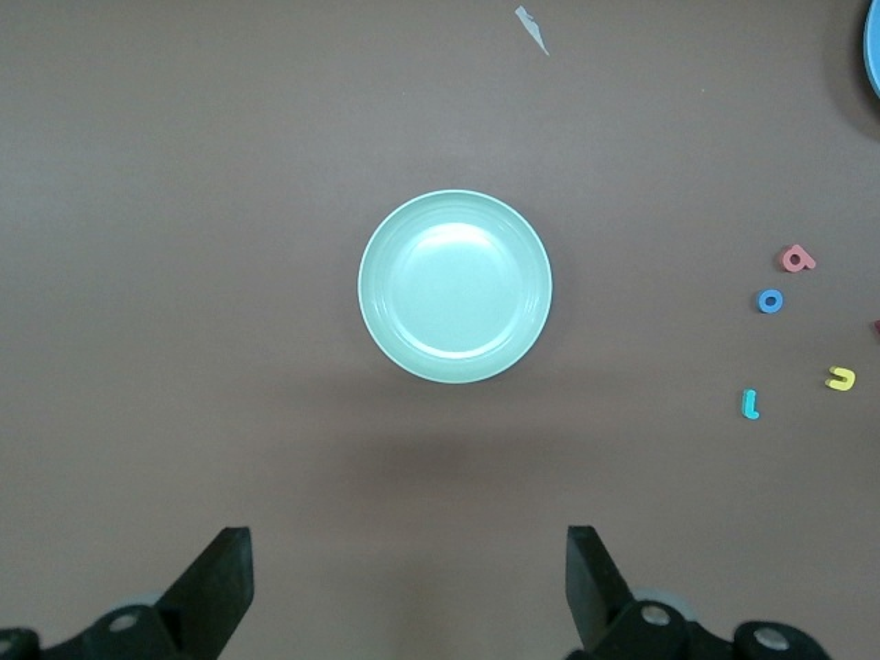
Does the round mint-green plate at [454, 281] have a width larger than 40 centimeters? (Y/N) N
